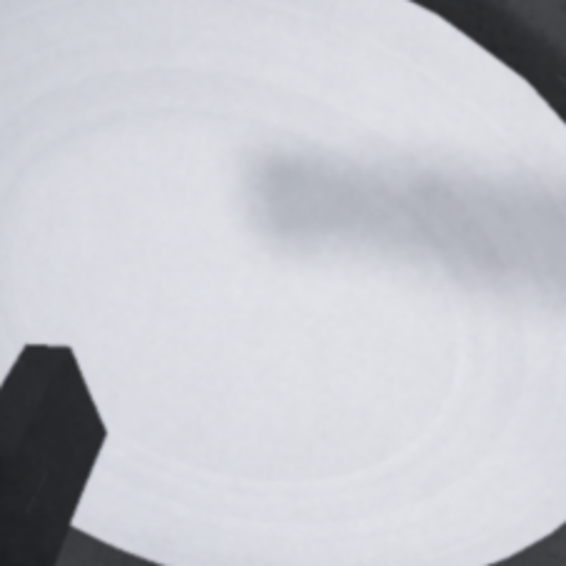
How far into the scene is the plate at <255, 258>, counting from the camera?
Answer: 18.5 cm.
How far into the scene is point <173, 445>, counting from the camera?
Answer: 24.9 cm.
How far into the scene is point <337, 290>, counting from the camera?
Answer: 18.6 cm.
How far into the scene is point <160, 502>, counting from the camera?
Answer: 26.3 cm.
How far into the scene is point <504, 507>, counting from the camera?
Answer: 21.3 cm.
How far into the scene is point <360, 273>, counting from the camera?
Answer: 18.1 cm.
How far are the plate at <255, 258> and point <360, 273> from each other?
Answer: 2.8 cm.
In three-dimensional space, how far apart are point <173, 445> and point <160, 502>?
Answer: 3.1 cm.
